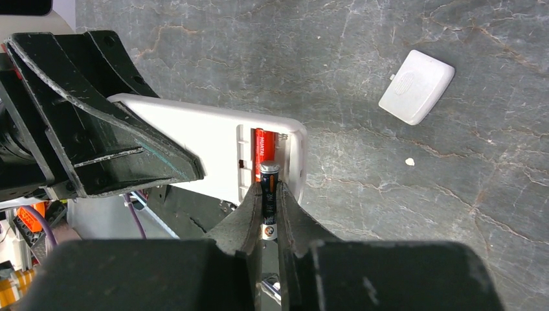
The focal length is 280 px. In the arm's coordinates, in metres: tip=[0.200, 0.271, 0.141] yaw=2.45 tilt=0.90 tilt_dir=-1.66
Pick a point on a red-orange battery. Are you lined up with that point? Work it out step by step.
Red-orange battery: at (265, 137)
Where the gripper would land, going straight down: (356, 153)
Offset right in the picture ≈ 0.000 m
Offset up in the picture ≈ 0.028 m
Picture right, in the arm's axes = (cos(yaw), sin(yaw)) = (cos(2.45), sin(2.45)) = (-0.770, 0.638)
Picture up, in the arm's axes = (-sin(yaw), cos(yaw)) = (-0.638, -0.770)
Move = offset right × picture right + offset up × picture up = 0.000 × (-0.770, 0.638) + 0.028 × (-0.638, -0.770) = (-0.018, -0.022) m
Goal = tip + move = (0.200, 0.271) + (-0.018, -0.022) = (0.182, 0.249) m
Length of the move = √((-0.018)² + (-0.022)²) = 0.028 m
Lined up (within 0.02 m)? 0.028 ≥ 0.02, so no
